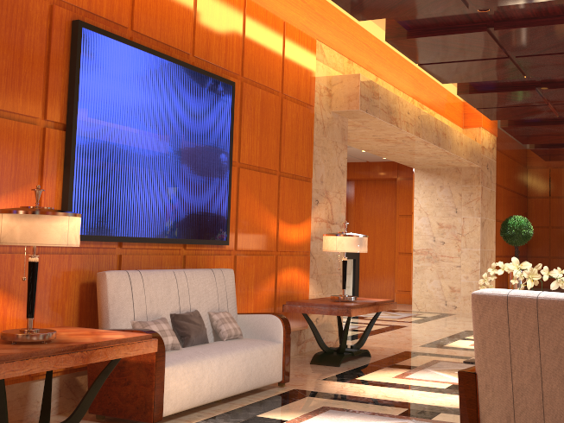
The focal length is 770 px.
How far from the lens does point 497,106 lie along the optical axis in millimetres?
11081

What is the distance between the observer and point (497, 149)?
17095 millimetres

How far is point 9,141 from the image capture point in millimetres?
4621

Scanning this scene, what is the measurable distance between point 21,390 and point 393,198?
12677mm

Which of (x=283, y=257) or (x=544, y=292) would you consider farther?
(x=283, y=257)

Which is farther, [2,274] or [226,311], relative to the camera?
[226,311]

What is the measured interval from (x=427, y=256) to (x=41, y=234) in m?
11.5

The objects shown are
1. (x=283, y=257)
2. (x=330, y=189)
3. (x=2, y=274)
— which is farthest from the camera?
(x=330, y=189)

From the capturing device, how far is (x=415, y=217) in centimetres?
1474

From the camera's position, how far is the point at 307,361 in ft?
25.3

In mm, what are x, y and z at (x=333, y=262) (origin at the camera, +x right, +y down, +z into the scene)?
(612, 603, 9021)

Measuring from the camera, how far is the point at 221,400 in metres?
5.53

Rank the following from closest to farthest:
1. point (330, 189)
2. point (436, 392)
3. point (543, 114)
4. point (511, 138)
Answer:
point (436, 392) → point (330, 189) → point (543, 114) → point (511, 138)

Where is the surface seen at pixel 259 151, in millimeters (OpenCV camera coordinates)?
(-214, -576, 7329)

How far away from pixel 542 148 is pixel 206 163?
1076 cm

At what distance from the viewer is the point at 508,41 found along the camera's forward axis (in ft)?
25.0

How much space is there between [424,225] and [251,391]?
919cm

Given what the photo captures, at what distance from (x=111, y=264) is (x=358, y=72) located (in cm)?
520

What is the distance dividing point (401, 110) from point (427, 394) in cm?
491

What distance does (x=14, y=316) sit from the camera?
4.69m

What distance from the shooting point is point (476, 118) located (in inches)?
562

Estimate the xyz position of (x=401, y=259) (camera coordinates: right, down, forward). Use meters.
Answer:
(2.53, 1.02, 16.21)

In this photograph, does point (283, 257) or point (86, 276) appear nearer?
point (86, 276)
